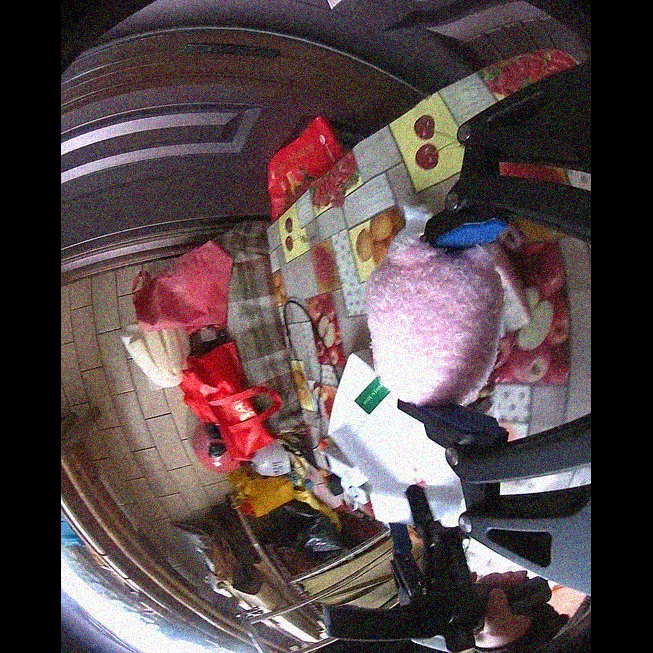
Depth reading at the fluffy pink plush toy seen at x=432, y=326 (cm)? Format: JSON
{"result_cm": 8.1}
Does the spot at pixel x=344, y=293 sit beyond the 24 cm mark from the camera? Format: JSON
{"result": true}
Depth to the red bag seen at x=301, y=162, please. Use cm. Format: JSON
{"result_cm": 62.1}
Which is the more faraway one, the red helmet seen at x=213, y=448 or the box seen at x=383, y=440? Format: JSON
{"result": "red helmet"}
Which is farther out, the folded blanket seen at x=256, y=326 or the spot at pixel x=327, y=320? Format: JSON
{"result": "folded blanket seen at x=256, y=326"}
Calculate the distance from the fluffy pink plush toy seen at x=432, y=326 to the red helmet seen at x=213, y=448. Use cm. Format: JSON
{"result_cm": 96.3}
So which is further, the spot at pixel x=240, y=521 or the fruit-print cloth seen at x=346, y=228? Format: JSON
{"result": "spot at pixel x=240, y=521"}
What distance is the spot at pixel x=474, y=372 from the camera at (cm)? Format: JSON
{"result_cm": 8.1}
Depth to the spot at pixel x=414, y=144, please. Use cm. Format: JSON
{"result_cm": 26.6}
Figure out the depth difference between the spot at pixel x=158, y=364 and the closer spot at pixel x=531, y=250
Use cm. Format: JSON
{"result_cm": 46.7}
